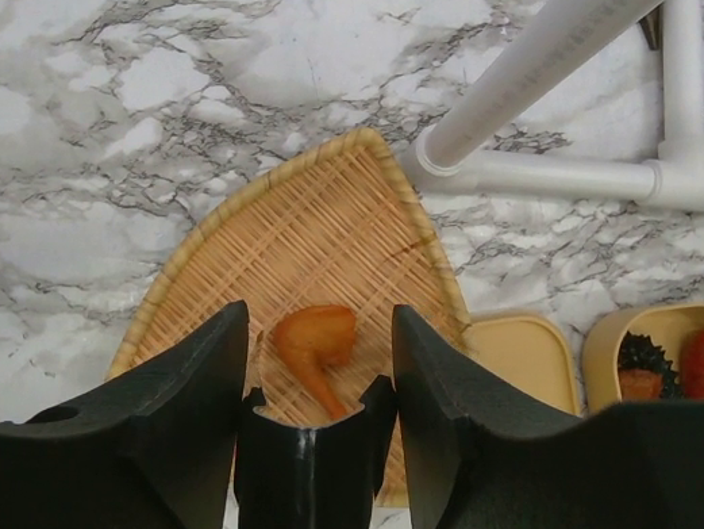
If I'm looking through this camera, how far away is point [651, 284]?
389mm

Give me the range from the camera to point [526, 187].
364mm

how much behind point [72, 505] is point [229, 264]
276mm

What's the z-distance of point [204, 370] from the camera?
99mm

Need depth of point [306, 137] from the camera.
360mm

